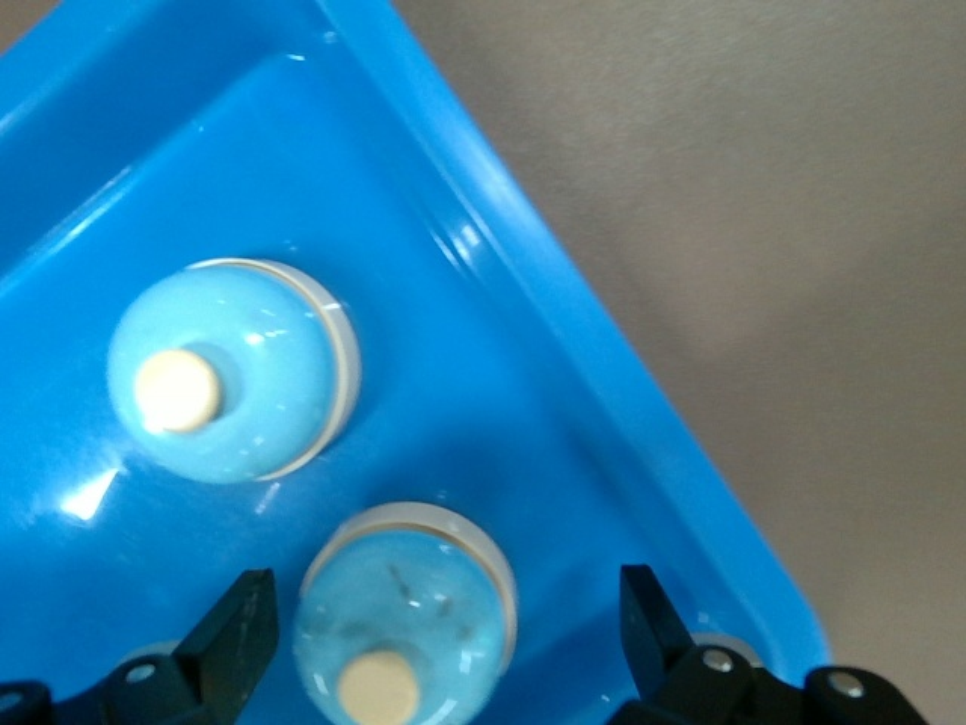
**Is the gap between the fingertips and the light-blue bell smaller than 1.5 inches? Write 1 for yes and 0 for no.**
1

